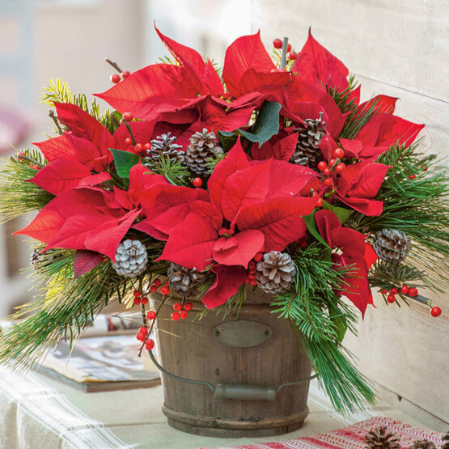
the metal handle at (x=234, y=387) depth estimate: 120.7 cm.
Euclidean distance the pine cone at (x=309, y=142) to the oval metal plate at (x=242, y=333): 24.6 cm.
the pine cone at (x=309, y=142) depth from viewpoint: 115.9 cm.
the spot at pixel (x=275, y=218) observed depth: 109.5 cm.
